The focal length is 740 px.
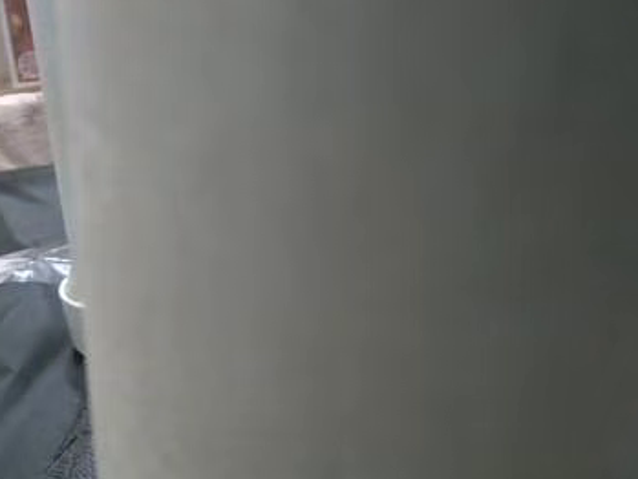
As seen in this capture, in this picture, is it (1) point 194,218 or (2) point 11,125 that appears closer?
(1) point 194,218

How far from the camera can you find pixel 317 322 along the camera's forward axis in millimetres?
46

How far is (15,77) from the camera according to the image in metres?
0.949

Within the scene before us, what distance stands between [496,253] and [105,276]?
26 mm

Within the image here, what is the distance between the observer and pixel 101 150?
1.88 inches

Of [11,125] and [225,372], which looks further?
[11,125]

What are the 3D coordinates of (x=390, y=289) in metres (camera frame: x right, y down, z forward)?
(0.004, 0.003, 0.045)

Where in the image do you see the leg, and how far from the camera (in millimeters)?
(386, 236), 44 millimeters

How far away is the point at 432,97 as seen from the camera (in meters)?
0.042

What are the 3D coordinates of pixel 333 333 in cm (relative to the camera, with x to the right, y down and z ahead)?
(0.1, 0.6, 4.6)

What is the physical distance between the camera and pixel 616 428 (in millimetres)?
47

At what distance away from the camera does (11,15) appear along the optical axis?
920 millimetres

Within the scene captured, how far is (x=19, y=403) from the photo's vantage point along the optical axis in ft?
1.150

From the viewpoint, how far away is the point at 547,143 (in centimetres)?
4.3

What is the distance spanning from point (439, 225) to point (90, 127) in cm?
2.3
